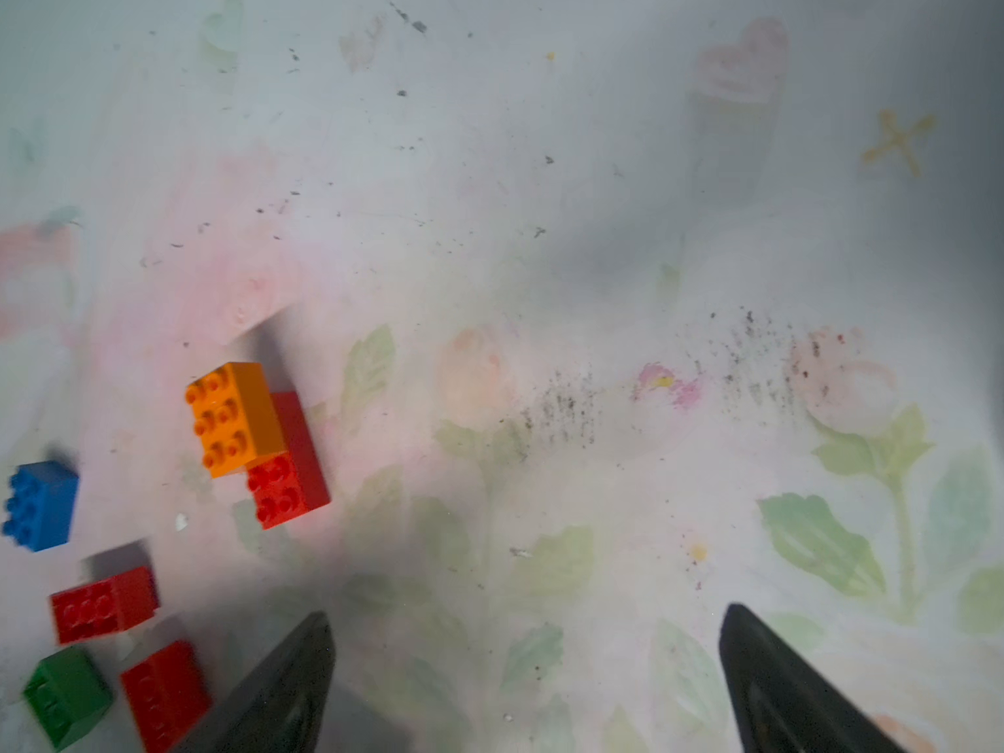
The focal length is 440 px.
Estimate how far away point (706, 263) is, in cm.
19.4
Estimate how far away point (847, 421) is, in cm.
17.9
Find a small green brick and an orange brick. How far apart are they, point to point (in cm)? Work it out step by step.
Small green brick: pixel (67, 694), depth ≈ 29.2 cm
Orange brick: pixel (228, 397), depth ≈ 21.8 cm
Offset across the image ≈ 24.3 cm
Depth offset = 29.2 - 21.8 = 7.4 cm
Straight-line distance = √(offset across the image² + depth offset²) = √(24.3² + 7.4²) = 25.4 cm
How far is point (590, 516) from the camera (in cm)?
21.0
